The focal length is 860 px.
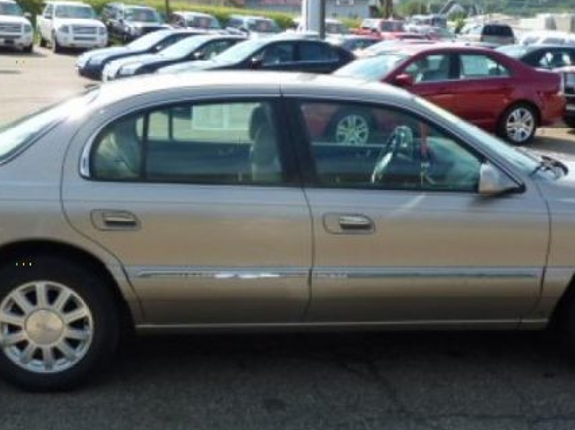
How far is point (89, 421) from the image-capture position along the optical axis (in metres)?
3.97

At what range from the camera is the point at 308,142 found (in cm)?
429

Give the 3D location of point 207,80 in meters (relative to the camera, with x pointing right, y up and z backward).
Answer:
(-0.42, 0.71, -4.51)

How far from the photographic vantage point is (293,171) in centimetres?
423

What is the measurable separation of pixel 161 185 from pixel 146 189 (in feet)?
0.25

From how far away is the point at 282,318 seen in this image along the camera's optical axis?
14.1ft

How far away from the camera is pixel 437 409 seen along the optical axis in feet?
13.7

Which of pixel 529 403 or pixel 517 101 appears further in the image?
pixel 517 101

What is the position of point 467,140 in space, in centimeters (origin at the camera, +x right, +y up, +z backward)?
(93, 38, -440)

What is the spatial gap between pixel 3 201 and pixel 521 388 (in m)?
2.74

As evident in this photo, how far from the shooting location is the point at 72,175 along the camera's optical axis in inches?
162

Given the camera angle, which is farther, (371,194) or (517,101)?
(517,101)

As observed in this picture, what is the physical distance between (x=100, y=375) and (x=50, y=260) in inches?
26.9

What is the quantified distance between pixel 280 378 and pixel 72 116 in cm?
171

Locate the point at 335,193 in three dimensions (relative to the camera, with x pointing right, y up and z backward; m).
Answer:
(0.24, 0.11, -4.21)

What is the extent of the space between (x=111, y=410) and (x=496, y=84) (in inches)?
402

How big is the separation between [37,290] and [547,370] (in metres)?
2.71

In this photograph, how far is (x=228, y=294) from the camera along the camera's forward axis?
165 inches

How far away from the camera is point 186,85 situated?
4403mm

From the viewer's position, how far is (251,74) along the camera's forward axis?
475 centimetres

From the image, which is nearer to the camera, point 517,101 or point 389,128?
point 389,128
